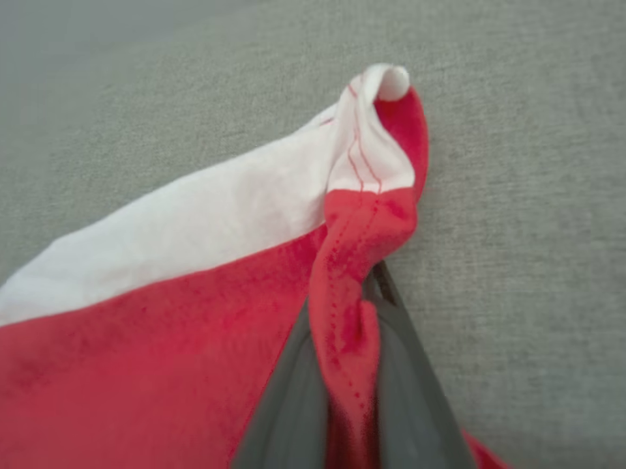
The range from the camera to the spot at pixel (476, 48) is 119 millimeters.
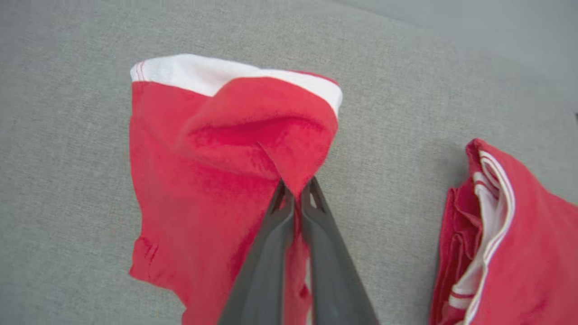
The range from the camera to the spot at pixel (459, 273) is 177 millimeters.
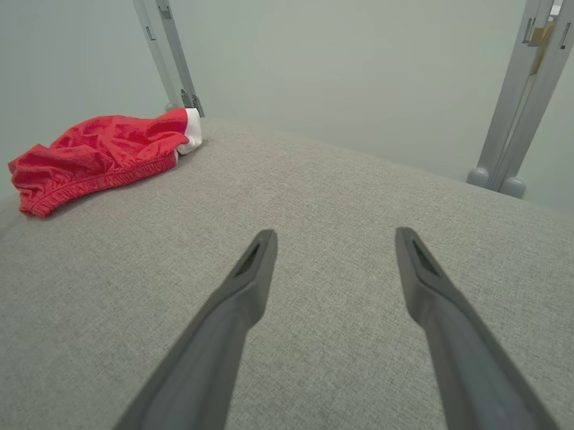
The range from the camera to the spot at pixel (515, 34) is 411 millimeters.
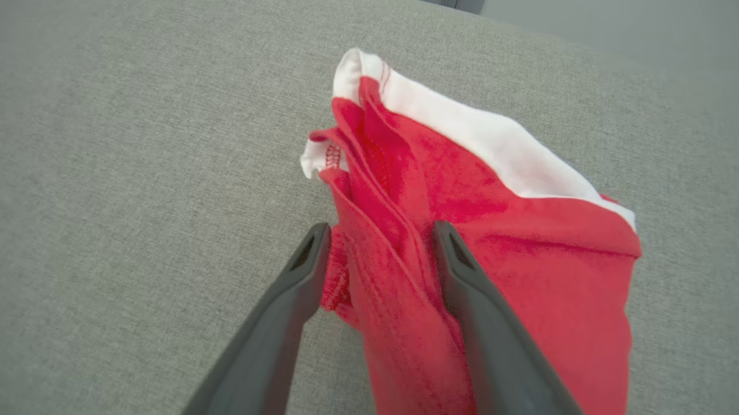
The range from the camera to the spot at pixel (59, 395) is 144 millimeters.
